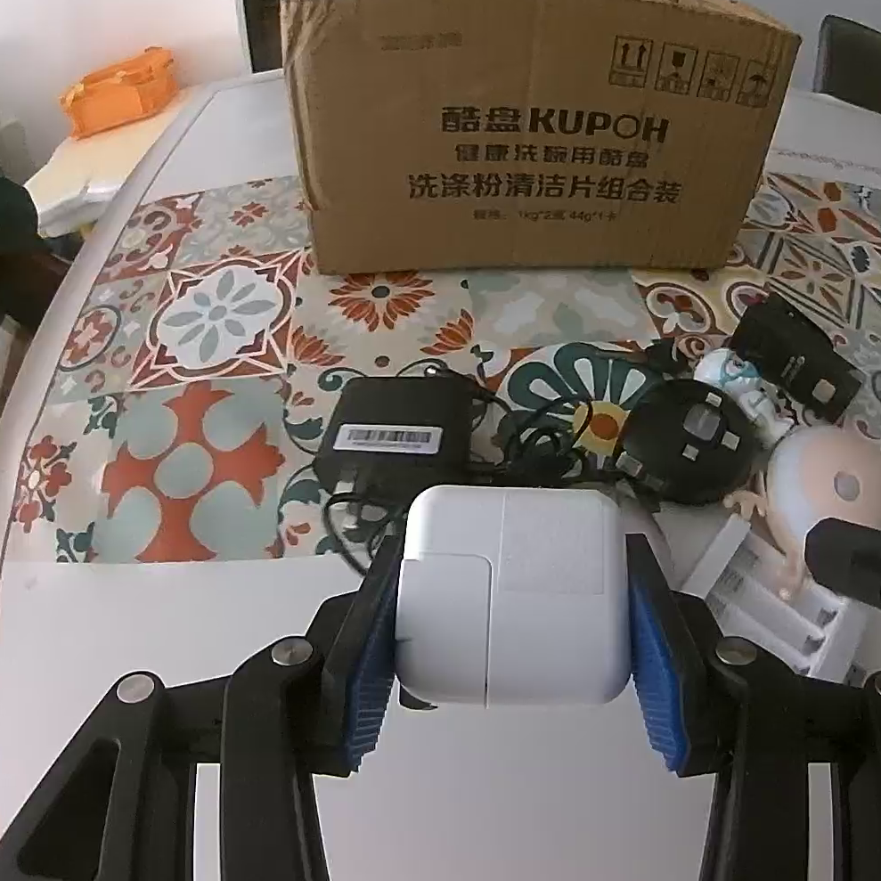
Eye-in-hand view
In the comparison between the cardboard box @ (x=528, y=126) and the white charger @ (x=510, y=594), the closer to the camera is the white charger.
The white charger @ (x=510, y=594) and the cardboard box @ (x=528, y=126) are 8 inches apart.
